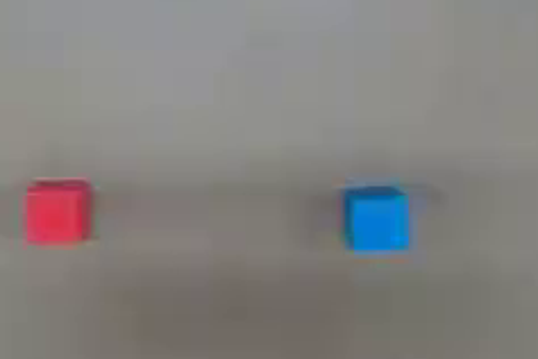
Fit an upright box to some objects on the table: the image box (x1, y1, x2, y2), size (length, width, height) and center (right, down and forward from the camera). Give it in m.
blue cube: [343, 186, 411, 254]; [0.041, 0.037, 0.040]; [0.070, 0.024, 0.590] m
red cube: [23, 180, 93, 245]; [0.041, 0.038, 0.037]; [-0.139, 0.020, 0.582] m

